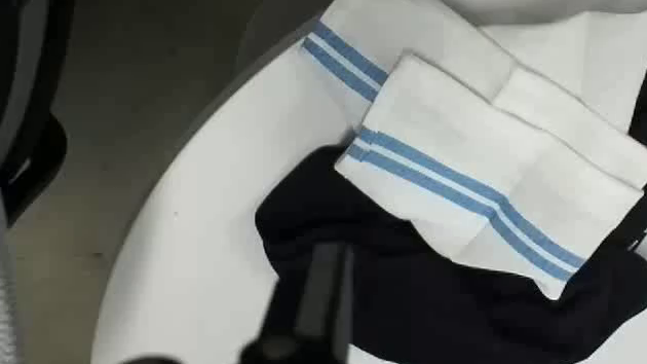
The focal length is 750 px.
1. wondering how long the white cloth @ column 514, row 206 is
19.9 cm
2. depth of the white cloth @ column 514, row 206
58.3 cm
